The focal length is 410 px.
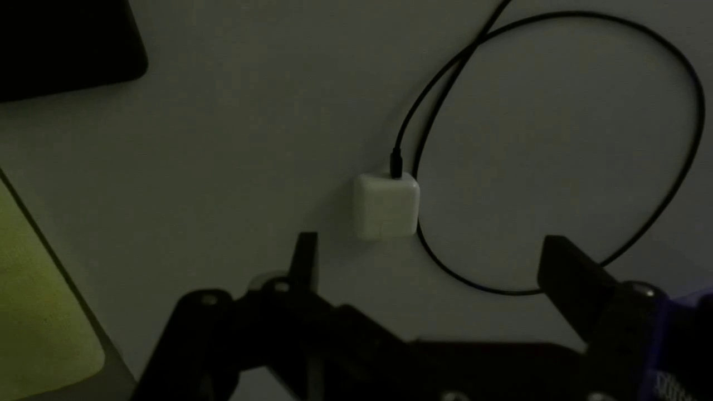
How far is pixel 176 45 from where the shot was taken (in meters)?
0.25

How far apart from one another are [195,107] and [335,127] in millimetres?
92

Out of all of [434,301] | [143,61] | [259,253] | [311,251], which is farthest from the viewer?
[434,301]

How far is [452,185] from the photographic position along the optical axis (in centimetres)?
31.7

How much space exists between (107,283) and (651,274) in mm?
476

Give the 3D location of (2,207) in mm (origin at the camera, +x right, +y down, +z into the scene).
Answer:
(-223, 3, 256)

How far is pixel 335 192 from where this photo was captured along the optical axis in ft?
1.00

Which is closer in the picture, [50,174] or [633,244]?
[50,174]

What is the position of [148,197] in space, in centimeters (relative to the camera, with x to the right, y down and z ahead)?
(-14.5, -0.3, 28.3)

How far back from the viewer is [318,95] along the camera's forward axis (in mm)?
273

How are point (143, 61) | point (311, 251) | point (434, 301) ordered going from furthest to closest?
point (434, 301) → point (143, 61) → point (311, 251)

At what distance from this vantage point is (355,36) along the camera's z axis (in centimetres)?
26.2

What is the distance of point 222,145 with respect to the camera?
276mm

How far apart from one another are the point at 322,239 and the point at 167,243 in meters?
0.11

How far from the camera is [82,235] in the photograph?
11.26 inches

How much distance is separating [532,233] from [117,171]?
12.66 inches

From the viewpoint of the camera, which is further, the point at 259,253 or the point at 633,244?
the point at 633,244

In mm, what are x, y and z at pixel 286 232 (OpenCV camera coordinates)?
(-55, 23, 311)

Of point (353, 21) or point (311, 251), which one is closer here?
point (311, 251)

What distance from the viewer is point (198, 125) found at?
269 mm

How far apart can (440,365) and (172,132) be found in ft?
0.81

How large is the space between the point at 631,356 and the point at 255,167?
0.25m

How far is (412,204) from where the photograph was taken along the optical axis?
282 millimetres
